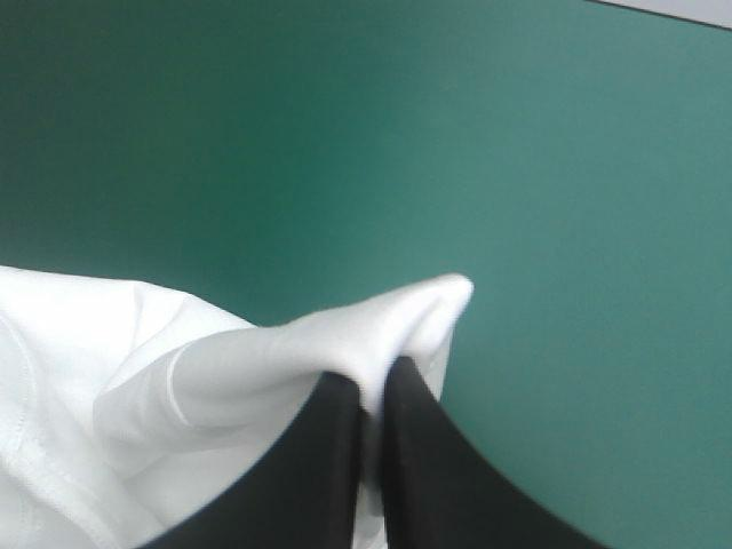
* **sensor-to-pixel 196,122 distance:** 295 millimetres.
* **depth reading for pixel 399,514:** 75 millimetres.
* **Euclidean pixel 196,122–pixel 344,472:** 252 millimetres.
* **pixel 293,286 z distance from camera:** 258 millimetres.
